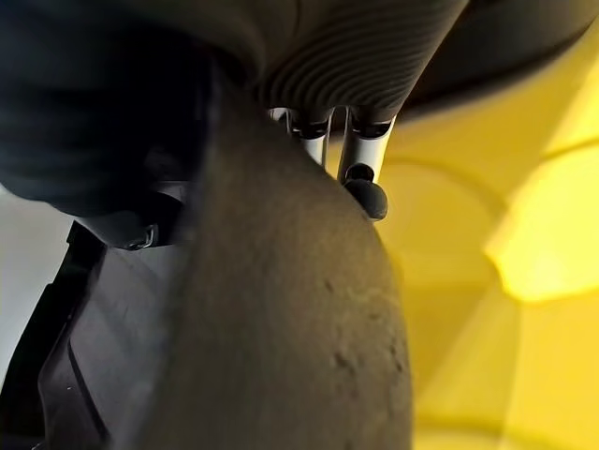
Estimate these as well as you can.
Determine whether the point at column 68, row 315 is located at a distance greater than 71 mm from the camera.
yes
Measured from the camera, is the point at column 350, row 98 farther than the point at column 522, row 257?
no
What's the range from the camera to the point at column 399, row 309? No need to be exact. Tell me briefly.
77 mm.
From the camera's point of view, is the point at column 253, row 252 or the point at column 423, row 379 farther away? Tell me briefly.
Probably the point at column 423, row 379.
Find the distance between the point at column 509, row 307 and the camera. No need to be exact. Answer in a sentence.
That's 165 mm.
